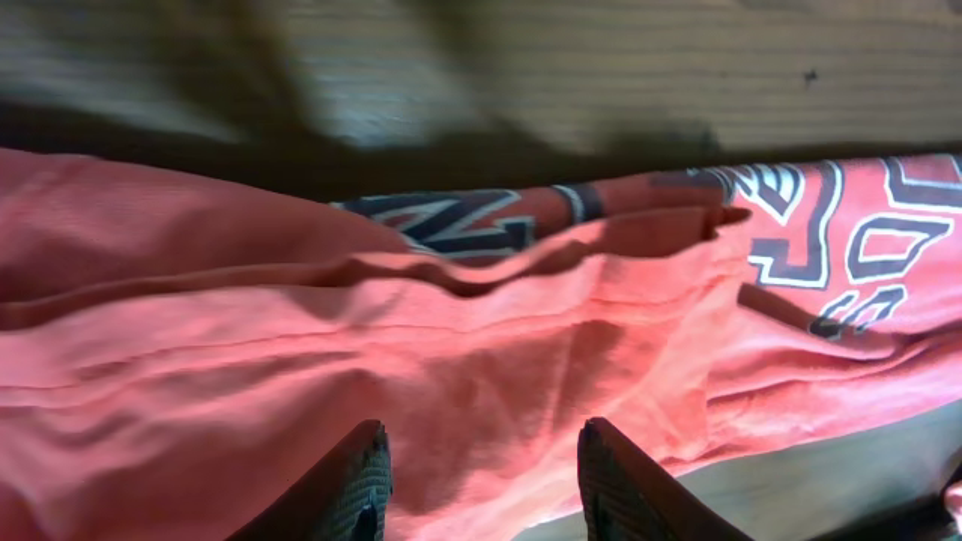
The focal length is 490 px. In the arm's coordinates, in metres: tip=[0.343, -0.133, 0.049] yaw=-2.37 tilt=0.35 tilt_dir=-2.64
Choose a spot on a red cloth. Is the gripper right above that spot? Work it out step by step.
Red cloth: at (453, 346)
Spot straight below the gripper: (434, 331)
Error right in the picture ≈ 0.005 m
Error up in the picture ≈ -0.008 m
Picture right, in the arm's axes = (cos(yaw), sin(yaw)) = (cos(-2.37), sin(-2.37)) = (-0.717, -0.697)
Picture up, in the arm's axes = (-sin(yaw), cos(yaw)) = (0.697, -0.717)
Move = error right * picture right + error up * picture up = 0.005 * (-0.717, -0.697) + (-0.008) * (0.697, -0.717) = (-0.009, 0.002) m
New position = tip + move = (0.343, -0.133) + (-0.009, 0.002) = (0.334, -0.131) m
Distance to move = sqrt((-0.009)^2 + 0.002^2) = 0.009 m
Lined up (within 0.02 m)? 0.009 < 0.02, so yes
